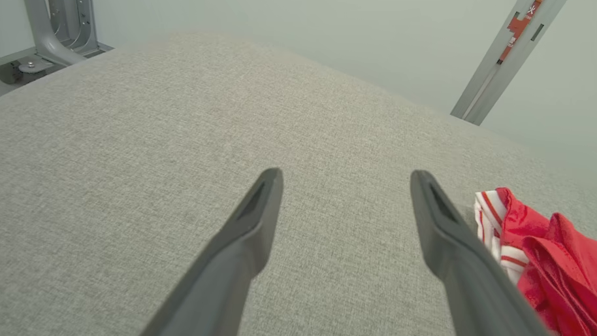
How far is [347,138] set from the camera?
12.15 inches

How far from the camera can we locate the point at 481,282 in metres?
0.064

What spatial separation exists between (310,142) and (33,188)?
19.7 centimetres

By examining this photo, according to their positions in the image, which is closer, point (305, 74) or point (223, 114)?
point (223, 114)

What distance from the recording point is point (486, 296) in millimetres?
62

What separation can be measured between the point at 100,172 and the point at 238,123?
0.364 ft

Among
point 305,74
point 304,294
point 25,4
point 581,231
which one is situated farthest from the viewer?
point 25,4

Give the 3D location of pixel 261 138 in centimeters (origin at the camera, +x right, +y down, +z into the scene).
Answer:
(-3.2, -2.6, 28.3)

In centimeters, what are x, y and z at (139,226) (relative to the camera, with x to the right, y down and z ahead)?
(-9.6, 3.5, 20.4)

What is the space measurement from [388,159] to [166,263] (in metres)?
0.204

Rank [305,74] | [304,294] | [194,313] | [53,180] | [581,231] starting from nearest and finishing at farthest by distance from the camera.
[194,313]
[304,294]
[53,180]
[581,231]
[305,74]

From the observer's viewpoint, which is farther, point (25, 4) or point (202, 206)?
point (25, 4)

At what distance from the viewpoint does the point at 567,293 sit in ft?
0.564

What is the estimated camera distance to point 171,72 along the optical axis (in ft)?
1.126

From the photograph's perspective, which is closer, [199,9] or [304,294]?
[304,294]

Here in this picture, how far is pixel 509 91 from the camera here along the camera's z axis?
2.152 feet

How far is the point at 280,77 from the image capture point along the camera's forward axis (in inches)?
15.10

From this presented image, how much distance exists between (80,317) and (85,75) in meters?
0.244

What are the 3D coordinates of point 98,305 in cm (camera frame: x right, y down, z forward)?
(-10.2, 7.0, 17.2)

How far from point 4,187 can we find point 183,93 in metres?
0.152

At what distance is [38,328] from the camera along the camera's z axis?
16.2cm

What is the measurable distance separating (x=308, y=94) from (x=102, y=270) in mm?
255

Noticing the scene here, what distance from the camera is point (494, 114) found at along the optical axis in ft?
2.276
